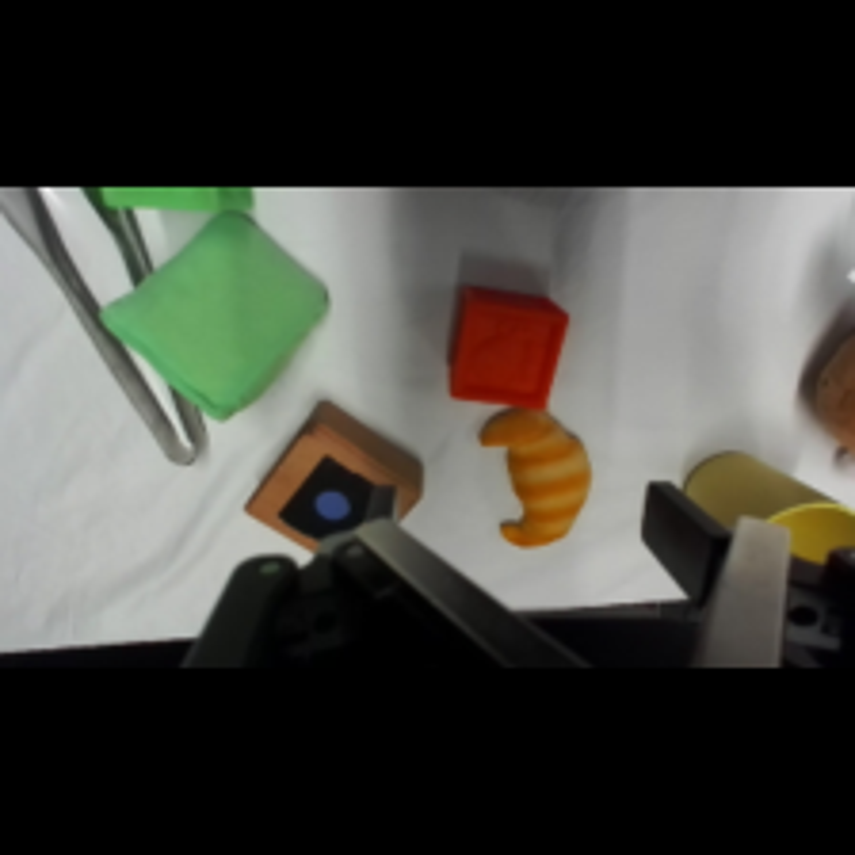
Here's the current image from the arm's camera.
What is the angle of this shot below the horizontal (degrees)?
Approximately 67°.
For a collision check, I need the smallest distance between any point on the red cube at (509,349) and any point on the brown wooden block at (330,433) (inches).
Approximately 2.6 in.
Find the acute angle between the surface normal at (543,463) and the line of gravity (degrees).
Approximately 12°.
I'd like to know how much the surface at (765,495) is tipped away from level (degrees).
Approximately 89°.
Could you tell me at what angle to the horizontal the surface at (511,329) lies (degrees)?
Approximately 5°.
